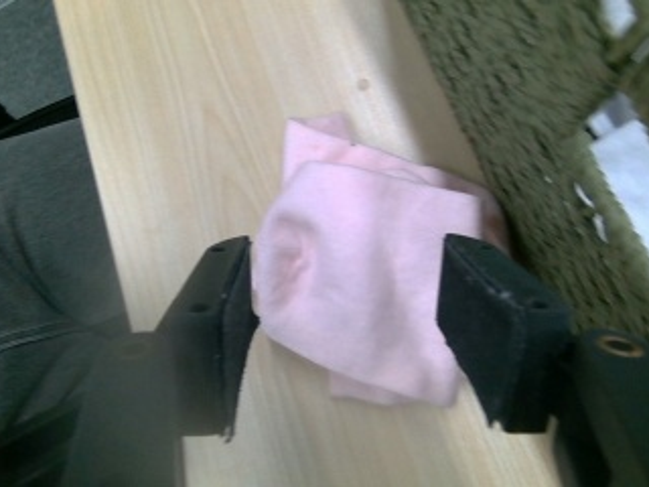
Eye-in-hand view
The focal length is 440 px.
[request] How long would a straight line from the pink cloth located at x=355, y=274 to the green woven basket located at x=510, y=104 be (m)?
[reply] 0.080 m
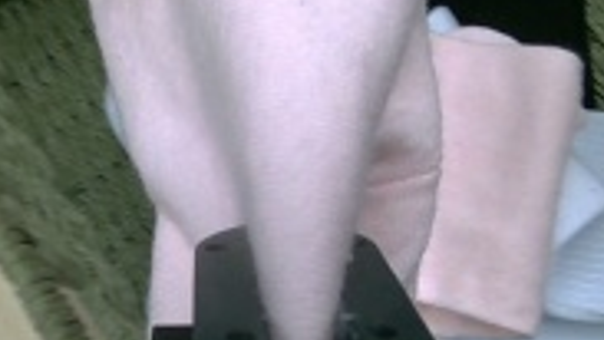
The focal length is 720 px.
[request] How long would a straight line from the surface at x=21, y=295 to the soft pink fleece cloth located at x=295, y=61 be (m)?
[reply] 0.089 m
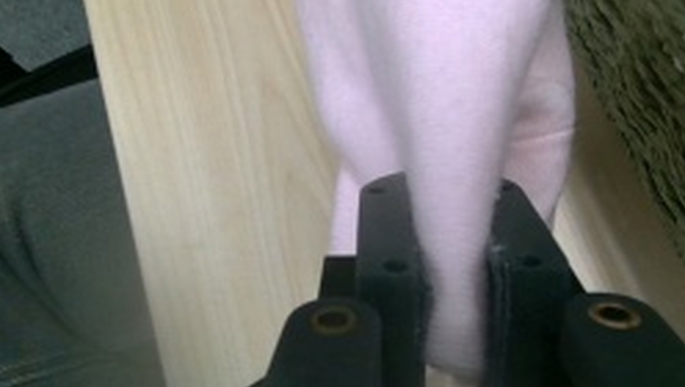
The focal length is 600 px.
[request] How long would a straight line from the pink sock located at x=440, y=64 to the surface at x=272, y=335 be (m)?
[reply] 0.153 m
